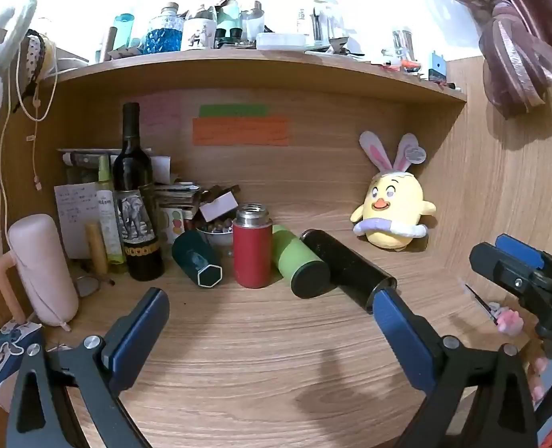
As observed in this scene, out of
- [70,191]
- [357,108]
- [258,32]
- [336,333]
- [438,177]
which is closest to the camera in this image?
[336,333]

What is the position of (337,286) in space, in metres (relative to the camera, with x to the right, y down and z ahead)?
(0.106, 0.108, 0.404)

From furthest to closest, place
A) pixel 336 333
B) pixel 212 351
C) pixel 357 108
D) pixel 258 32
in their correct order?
1. pixel 357 108
2. pixel 258 32
3. pixel 336 333
4. pixel 212 351

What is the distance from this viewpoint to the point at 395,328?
8.6cm

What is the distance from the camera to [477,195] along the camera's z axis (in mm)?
354

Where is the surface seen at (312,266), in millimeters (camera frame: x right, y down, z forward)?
(54, 62, 354)

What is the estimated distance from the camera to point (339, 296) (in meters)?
0.380

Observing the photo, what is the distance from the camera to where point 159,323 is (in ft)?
0.298

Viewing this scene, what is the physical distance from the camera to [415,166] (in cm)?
54.2

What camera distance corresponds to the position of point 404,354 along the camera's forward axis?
0.246 ft

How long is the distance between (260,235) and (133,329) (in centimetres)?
29.3

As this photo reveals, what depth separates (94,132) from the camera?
1.415 feet

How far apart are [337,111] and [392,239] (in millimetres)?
322

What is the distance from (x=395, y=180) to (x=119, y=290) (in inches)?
23.26

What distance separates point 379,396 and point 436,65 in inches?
23.43

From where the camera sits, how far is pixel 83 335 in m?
0.236

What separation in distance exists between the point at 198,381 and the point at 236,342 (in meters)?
0.075

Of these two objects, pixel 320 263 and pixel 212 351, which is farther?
pixel 320 263

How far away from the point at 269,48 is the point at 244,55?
35 millimetres

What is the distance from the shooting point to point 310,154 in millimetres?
559

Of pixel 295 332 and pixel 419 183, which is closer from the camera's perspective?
pixel 295 332

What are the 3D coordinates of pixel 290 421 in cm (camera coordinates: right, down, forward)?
(1.5, 18.9, 17.8)

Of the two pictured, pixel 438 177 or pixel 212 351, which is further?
pixel 438 177
